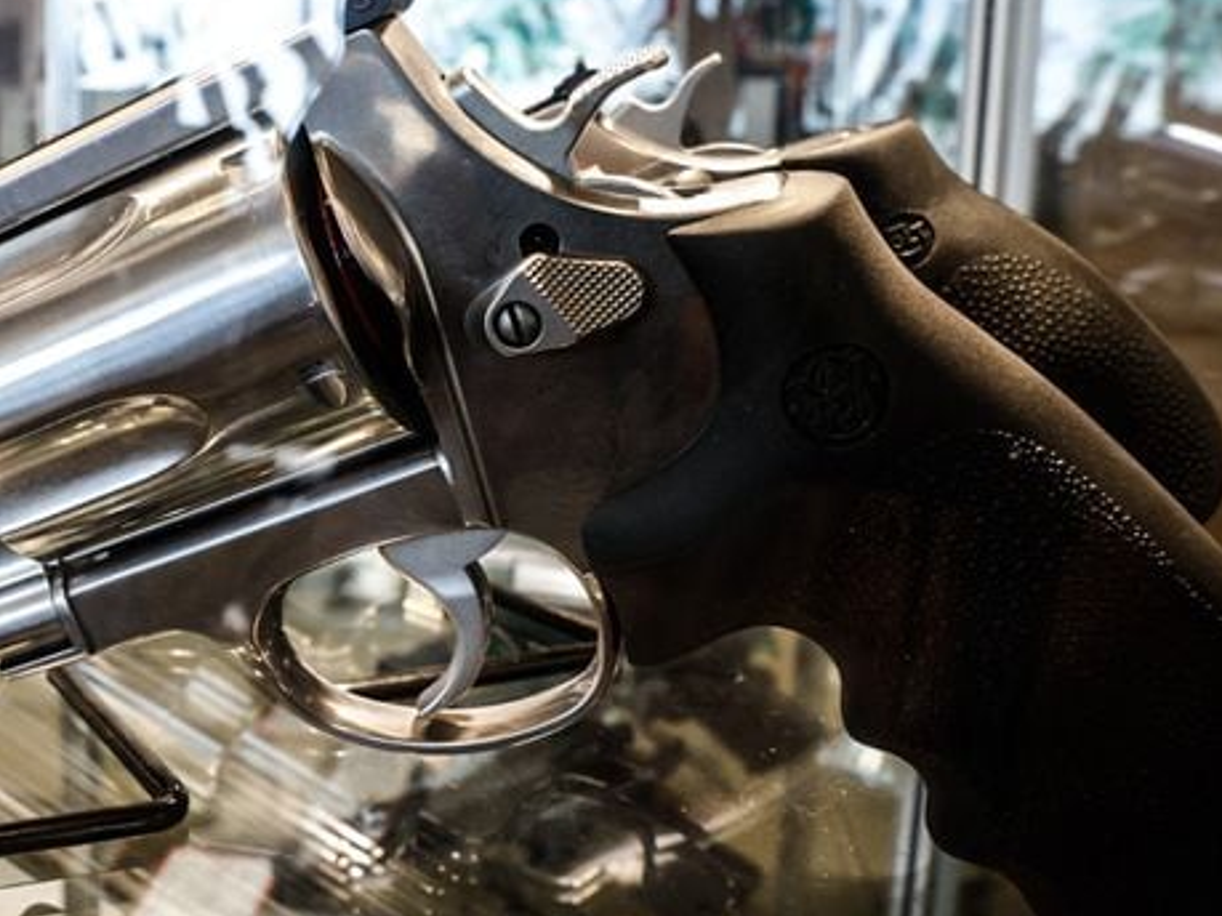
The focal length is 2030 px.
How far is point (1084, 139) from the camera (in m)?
0.414
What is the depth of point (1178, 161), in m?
0.413
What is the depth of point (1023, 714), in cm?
24.2
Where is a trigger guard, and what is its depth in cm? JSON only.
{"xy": [435, 722], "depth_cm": 27.7}
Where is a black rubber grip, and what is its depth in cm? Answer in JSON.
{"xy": [1034, 302], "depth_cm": 31.2}
